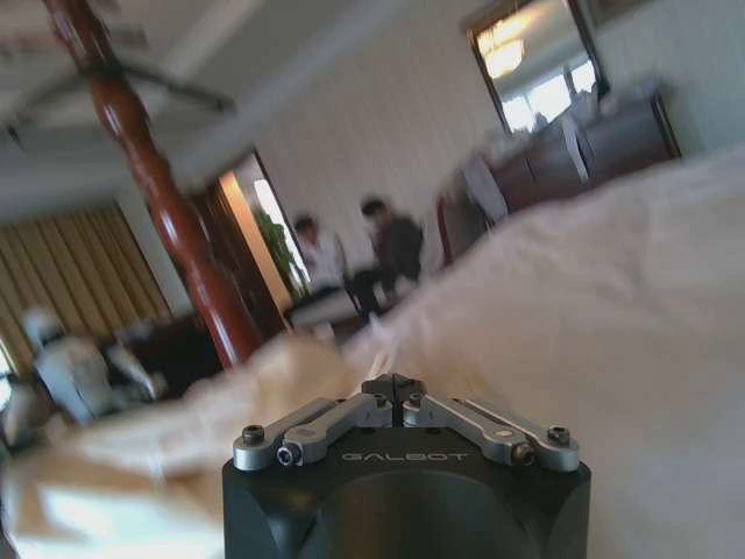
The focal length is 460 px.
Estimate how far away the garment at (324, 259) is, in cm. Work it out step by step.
Real size ≈ 51.7 cm
Endpoints: (318, 234), (331, 286)
Apparent size = √((331 − 318)² + (286 − 234)²) = 54 px
Depth = focal length × real size / apparent size = 460 × 51.7 / 54 = 440.4 cm
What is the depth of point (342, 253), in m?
4.51
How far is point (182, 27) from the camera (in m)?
3.12
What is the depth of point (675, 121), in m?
2.84
